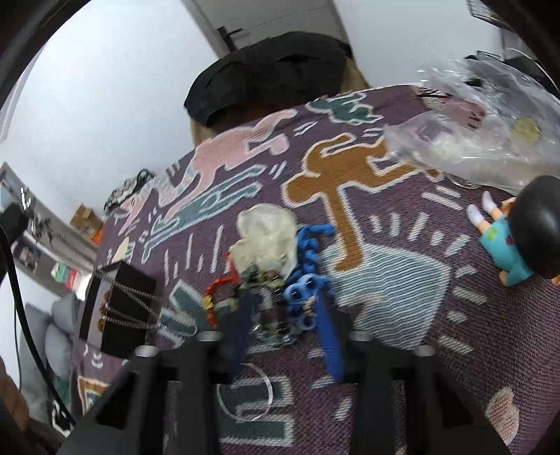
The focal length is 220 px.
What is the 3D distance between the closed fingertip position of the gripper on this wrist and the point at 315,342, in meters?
0.045

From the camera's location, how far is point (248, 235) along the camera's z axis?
0.190 metres

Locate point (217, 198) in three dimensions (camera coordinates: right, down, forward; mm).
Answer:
(-91, -59, 287)

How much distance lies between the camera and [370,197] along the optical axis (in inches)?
7.51

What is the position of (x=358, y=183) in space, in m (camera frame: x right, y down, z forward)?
(0.077, -0.058, 0.205)

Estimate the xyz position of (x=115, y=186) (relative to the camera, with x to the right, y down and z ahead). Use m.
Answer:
(-1.654, -0.537, 1.594)

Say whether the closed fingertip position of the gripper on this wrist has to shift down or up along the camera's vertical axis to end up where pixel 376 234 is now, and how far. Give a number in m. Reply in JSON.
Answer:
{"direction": "up", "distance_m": 0.042}

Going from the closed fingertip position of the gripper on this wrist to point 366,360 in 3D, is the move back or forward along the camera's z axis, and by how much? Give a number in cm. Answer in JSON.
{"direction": "back", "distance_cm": 6.6}

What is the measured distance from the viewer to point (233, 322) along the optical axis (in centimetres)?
8.8

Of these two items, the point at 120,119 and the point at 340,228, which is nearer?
the point at 340,228

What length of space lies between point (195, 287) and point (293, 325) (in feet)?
0.406

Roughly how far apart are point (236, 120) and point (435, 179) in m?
0.520

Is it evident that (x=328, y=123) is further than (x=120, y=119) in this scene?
No

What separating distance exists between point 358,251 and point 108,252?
51.0cm

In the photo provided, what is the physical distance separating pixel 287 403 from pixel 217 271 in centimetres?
14.4

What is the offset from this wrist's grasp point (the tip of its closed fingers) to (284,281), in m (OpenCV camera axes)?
(-0.001, -0.007, 0.025)

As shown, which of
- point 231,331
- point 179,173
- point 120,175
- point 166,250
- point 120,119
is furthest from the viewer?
point 120,175

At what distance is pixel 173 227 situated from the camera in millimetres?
297

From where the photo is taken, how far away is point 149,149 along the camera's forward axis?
1433mm

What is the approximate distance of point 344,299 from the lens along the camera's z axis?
0.152m

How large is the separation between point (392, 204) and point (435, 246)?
0.184 feet

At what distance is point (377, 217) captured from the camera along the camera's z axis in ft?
0.581

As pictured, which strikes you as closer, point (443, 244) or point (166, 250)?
point (443, 244)

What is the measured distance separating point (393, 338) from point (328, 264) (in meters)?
0.079

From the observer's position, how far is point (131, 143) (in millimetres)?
1335

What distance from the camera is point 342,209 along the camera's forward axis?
7.73 inches

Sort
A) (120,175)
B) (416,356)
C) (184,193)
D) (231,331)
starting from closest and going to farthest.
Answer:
(416,356) < (231,331) < (184,193) < (120,175)
